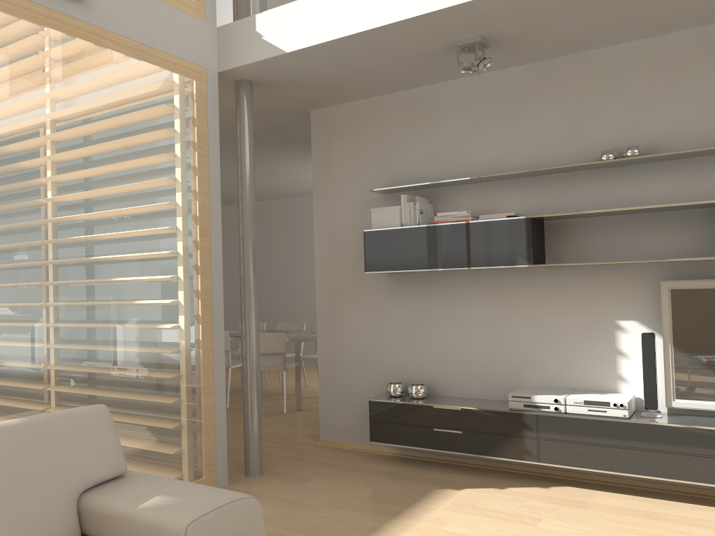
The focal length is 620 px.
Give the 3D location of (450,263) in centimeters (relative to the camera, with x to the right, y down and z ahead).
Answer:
(61, -3, 406)

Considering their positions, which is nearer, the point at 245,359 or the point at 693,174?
the point at 693,174

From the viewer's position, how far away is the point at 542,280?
159 inches

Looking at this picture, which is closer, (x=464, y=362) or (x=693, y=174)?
(x=693, y=174)

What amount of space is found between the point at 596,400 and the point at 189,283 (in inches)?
99.5

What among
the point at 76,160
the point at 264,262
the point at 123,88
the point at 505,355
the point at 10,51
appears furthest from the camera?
the point at 264,262

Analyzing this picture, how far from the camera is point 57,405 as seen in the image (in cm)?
305

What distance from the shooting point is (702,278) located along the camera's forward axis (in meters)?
3.56

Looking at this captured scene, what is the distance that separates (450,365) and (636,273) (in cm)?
137

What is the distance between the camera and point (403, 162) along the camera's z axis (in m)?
4.59

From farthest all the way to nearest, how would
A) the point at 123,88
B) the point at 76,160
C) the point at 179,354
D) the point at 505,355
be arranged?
the point at 505,355 > the point at 179,354 > the point at 123,88 > the point at 76,160

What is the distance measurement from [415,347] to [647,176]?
1.91 meters

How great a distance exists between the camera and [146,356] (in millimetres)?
3508

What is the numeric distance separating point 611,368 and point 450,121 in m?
1.98

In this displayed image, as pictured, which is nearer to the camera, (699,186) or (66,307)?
(66,307)

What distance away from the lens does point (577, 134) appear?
393cm

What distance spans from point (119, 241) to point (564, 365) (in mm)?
2798

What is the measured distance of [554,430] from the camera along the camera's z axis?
146 inches

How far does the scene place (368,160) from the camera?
475 cm

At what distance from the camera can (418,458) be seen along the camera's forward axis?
447 centimetres

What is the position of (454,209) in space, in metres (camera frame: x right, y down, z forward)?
(0.68, -0.42, 4.37)

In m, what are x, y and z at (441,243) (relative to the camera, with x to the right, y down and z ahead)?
(0.56, -0.16, 4.10)

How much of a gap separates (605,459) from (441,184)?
6.63ft
